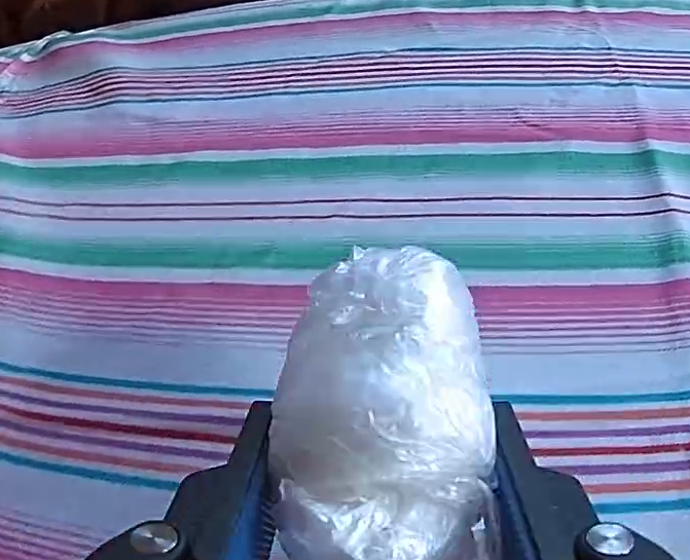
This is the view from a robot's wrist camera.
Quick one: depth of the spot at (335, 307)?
4.4 in
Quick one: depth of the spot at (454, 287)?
4.5 in
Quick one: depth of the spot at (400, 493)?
3.5 in
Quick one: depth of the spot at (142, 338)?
7.4 in
